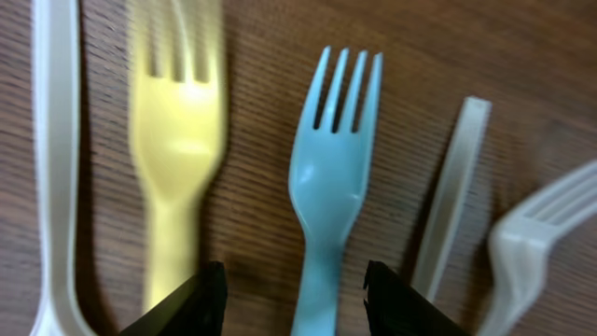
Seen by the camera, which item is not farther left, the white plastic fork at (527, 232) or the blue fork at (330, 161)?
the white plastic fork
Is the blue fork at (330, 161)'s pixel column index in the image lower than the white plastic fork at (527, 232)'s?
yes
